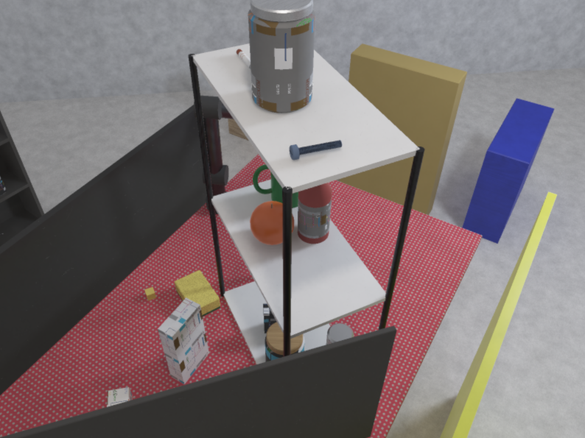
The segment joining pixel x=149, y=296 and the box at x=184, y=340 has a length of 0.26 m.
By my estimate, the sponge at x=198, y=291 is 1.27 m from the camera.
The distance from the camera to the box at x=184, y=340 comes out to 1.07 m.
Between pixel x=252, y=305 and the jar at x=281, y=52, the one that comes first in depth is the jar at x=281, y=52.
